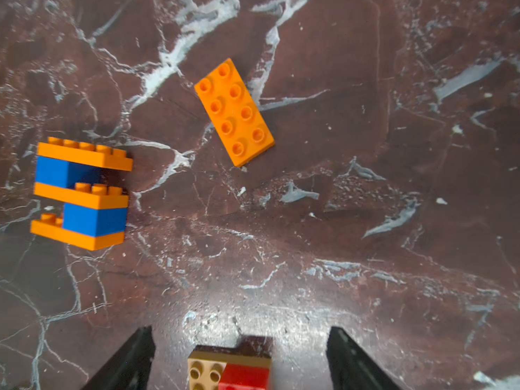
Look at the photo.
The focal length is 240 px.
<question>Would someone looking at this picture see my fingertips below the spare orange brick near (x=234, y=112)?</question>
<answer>Yes.</answer>
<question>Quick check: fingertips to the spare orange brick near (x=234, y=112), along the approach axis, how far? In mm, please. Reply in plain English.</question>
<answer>Moving straight along its axis, the tool tip reaches the level of the spare orange brick near (x=234, y=112) after 112 millimetres.</answer>
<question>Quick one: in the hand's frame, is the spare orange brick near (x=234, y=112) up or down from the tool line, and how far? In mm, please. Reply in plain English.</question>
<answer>In the gripper frame, the vertical correction needed to align with the spare orange brick near (x=234, y=112) is 68 millimetres up.</answer>
